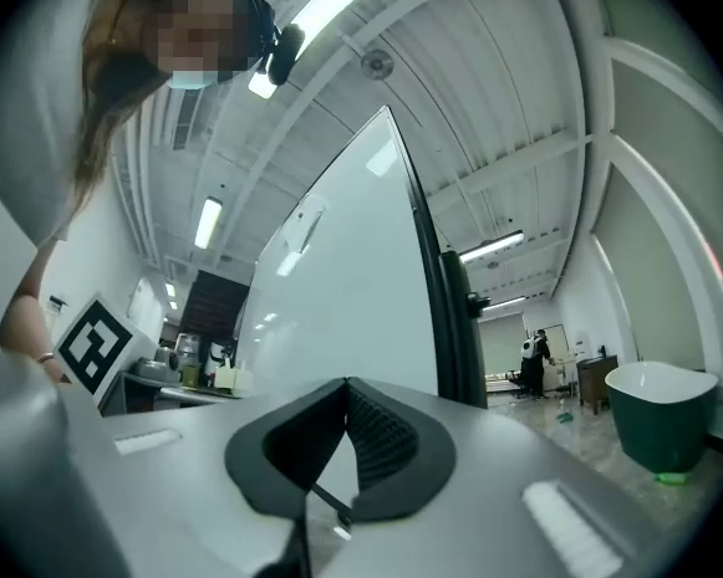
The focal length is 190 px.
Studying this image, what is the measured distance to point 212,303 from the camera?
3.472m

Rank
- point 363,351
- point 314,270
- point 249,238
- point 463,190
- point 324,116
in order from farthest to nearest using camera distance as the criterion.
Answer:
point 249,238
point 463,190
point 324,116
point 314,270
point 363,351

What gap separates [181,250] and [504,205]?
16.166ft

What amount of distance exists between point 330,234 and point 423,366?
1.035ft

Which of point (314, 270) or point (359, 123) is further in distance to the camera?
point (359, 123)

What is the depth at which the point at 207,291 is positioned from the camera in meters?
3.210

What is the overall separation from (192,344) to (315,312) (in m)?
4.406

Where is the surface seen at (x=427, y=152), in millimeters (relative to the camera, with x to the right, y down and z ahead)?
(599, -1208, 1415)

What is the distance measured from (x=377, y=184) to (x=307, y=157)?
1.595m

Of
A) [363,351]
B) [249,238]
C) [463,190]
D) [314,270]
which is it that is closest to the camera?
[363,351]

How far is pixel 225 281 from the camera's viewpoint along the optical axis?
3310mm

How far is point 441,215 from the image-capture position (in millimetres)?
2107

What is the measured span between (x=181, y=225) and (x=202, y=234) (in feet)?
2.444

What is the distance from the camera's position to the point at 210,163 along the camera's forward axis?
4.284 ft

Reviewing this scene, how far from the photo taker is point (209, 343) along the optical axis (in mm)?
3290

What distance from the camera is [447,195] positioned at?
1789mm

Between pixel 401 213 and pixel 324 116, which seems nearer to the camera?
pixel 401 213

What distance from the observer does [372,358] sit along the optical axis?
8.22 inches

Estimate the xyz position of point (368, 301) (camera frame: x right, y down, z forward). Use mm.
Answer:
(10, 16, 242)

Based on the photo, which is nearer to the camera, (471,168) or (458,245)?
(471,168)

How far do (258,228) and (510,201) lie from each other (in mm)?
3212

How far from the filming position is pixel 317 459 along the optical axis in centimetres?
7.5

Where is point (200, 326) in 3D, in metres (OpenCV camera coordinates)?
(-3.468, 0.823, 3.243)
